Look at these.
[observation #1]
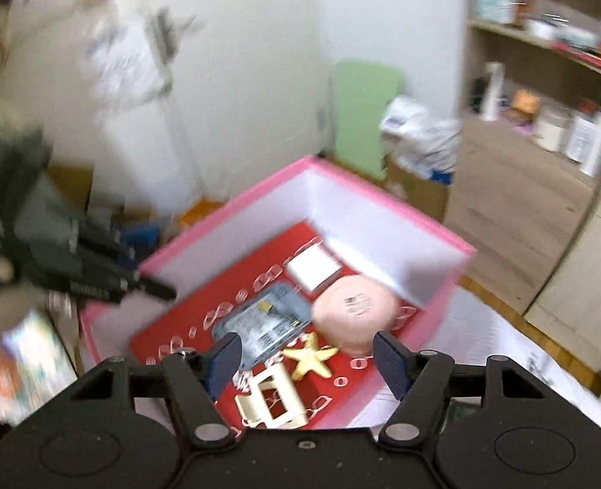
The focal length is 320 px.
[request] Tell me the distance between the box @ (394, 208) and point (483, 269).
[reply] 39.8 inches
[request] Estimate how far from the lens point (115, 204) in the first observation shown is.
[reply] 42.8 inches
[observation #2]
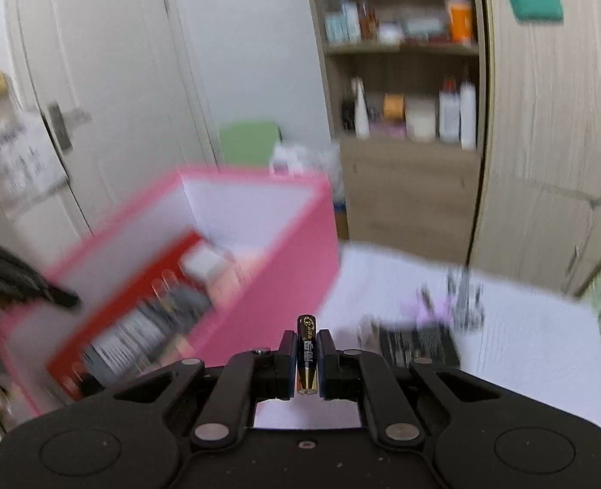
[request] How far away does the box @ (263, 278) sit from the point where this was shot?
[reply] 8.0 inches
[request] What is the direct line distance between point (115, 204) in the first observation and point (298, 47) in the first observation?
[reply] 42.7 inches
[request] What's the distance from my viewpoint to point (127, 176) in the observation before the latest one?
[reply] 45.0 inches
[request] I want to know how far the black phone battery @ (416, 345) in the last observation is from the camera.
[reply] 9.7 inches
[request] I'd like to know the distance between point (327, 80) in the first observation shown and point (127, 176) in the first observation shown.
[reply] 44.1 inches
